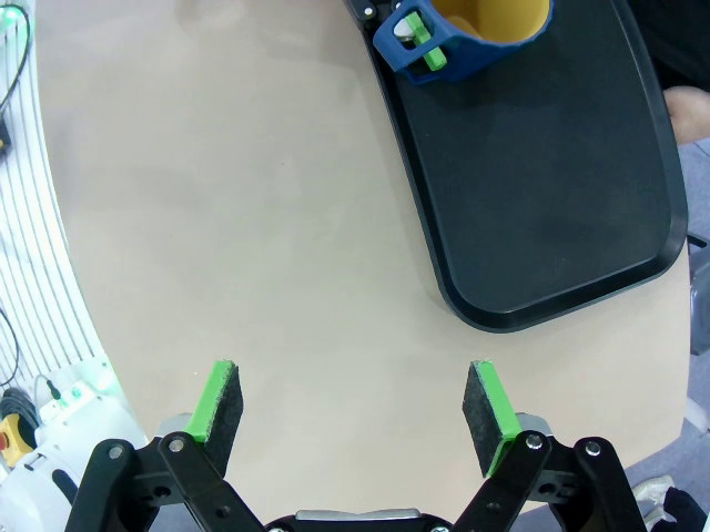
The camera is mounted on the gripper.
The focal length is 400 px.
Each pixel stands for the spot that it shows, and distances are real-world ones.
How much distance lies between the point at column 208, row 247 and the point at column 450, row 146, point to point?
21.7 centimeters
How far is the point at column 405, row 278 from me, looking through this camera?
32.7 centimeters
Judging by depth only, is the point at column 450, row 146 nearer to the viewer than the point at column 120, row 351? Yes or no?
Yes
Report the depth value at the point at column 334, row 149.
30.8 centimeters
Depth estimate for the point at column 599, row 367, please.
34.1 centimeters
